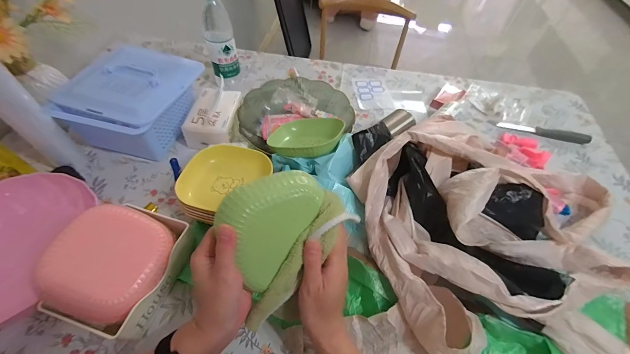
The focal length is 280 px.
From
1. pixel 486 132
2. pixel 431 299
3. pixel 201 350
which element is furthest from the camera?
pixel 486 132

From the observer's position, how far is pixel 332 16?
2.432m

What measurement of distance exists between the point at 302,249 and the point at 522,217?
35.3 centimetres

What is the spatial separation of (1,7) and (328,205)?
24.88 inches

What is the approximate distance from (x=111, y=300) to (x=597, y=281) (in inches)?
27.27

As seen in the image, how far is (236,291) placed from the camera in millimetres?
295

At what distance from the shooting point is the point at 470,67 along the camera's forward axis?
92.45 inches

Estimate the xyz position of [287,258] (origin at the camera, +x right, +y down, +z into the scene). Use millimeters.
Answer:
(-31, 94, 322)

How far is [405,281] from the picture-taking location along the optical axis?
0.380 meters

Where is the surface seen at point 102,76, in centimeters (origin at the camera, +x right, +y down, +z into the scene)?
(-39.9, -18.9, 52.7)

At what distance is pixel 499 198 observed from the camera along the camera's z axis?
0.427 meters

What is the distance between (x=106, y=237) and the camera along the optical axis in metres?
0.362

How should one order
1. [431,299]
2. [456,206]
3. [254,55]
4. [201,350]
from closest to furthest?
[201,350] < [431,299] < [456,206] < [254,55]

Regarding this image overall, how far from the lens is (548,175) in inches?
20.54

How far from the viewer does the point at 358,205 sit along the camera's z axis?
477mm

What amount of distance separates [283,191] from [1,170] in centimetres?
52.7

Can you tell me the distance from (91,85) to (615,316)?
95.8 centimetres

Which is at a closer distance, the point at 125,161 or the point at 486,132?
the point at 125,161

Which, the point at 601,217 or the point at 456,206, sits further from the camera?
the point at 601,217

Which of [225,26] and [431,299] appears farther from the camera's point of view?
[225,26]

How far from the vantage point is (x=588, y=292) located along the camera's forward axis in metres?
0.432

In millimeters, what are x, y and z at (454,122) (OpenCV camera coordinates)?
(271, -105, 547)

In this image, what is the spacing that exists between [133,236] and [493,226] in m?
0.521
